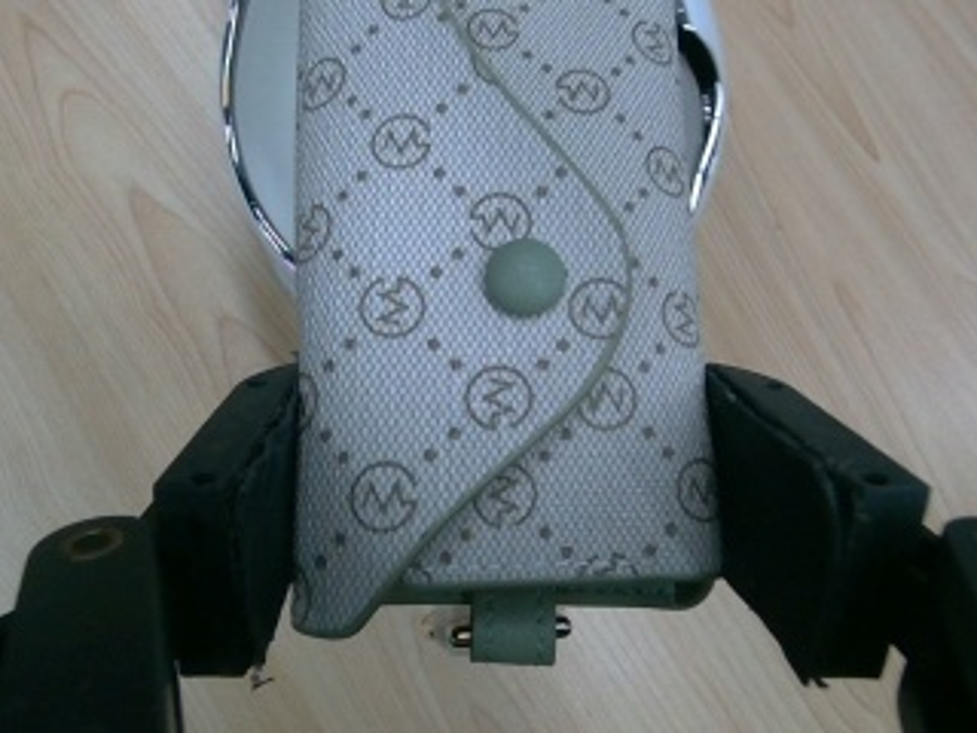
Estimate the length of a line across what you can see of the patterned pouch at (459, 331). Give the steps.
True span ≈ 5.2 cm
Endpoints: (303, 331), (697, 331)
Span in pixels = 697 - 303 = 394 px
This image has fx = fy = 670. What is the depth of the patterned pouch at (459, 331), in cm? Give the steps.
Distance = focal length · true span / span in pixels = 670 · 5.2 / 394 = 8.8 cm
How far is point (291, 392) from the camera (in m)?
0.087
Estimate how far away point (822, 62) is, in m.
0.296
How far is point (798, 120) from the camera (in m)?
0.289
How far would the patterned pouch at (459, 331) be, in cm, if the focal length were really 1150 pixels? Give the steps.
Distance = focal length · true span / span in pixels = 1150 · 5.2 / 394 = 15.2 cm
